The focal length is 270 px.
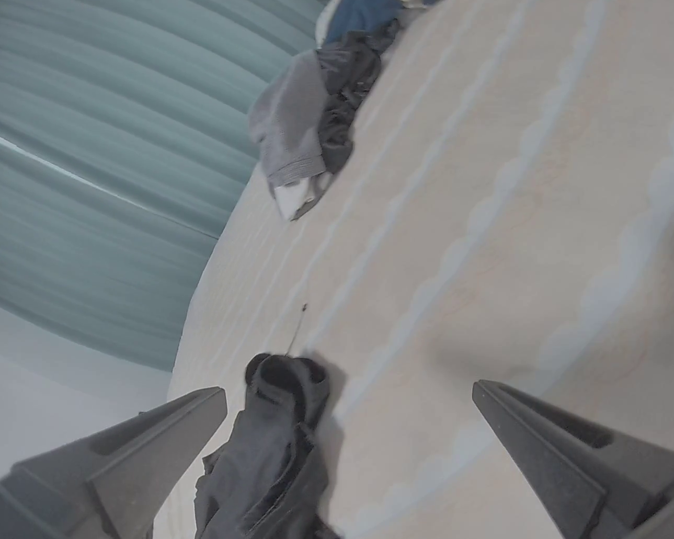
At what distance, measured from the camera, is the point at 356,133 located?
12.99 inches

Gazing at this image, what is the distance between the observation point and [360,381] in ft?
0.587

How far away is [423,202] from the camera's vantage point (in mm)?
185

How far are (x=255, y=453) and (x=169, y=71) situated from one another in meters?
1.651

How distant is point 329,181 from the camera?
342mm

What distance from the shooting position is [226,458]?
230 mm

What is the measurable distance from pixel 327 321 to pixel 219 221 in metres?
1.625

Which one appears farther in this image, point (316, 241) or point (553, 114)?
point (316, 241)

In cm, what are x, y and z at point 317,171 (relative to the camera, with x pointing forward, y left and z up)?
(31.1, 2.4, 11.6)

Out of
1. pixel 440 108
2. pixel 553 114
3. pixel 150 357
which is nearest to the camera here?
pixel 553 114

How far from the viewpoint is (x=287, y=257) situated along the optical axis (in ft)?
1.231

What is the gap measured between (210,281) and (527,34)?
114.9 cm

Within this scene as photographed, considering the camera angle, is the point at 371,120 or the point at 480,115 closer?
the point at 480,115

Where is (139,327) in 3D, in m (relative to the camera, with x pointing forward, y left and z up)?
(1.945, 1.635, -0.493)

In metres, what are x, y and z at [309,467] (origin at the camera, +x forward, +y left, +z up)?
(0.162, 0.019, -0.135)

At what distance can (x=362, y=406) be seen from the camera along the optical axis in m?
0.169

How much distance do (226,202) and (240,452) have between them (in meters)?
1.596

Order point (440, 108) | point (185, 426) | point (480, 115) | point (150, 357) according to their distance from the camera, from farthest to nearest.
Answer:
point (150, 357) → point (440, 108) → point (480, 115) → point (185, 426)

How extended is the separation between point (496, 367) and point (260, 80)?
63.31 inches

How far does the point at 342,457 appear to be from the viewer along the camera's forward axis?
0.165 m

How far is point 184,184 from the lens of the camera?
1442 mm

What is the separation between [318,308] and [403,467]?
15.7cm

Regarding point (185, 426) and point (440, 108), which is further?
point (440, 108)
